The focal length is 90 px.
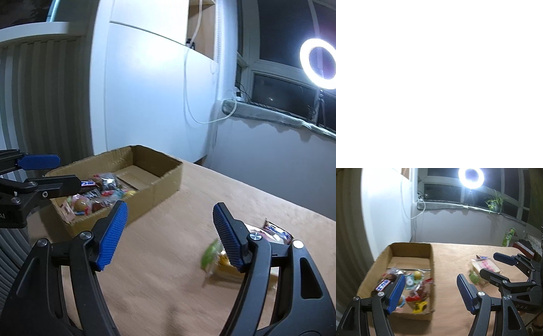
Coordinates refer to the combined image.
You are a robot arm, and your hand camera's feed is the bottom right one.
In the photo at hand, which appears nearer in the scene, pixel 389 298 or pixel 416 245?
pixel 389 298

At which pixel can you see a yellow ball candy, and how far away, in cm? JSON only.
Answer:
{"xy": [417, 275], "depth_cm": 25.8}

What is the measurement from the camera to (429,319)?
0.497 feet

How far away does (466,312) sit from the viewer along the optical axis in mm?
186

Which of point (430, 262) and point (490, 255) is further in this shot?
point (490, 255)

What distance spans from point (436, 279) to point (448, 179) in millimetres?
1560

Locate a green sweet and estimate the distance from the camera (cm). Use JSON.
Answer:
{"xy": [474, 279], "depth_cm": 27.2}

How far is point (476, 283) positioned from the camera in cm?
26.7

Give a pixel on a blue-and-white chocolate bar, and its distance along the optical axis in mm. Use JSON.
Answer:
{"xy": [382, 284], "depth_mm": 199}

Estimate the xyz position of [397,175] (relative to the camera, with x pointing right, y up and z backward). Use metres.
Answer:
(-0.195, 0.375, -0.304)

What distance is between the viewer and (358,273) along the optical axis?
0.803 ft

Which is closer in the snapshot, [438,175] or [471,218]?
[471,218]

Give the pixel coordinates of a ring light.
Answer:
(471, 175)

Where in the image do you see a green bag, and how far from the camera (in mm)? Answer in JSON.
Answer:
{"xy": [507, 237], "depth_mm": 912}

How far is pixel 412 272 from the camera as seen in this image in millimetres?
284

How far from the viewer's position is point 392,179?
0.899ft

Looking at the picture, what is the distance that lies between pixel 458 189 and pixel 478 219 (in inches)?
34.23

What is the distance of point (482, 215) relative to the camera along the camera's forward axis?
2.692ft

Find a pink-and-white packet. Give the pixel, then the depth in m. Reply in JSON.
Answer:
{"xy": [486, 264], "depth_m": 0.298}

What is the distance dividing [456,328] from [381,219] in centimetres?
38.0

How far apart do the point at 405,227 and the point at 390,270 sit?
424 millimetres

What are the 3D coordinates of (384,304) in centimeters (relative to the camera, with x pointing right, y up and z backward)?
(-4.6, -4.5, -6.0)

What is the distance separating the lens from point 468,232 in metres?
0.90
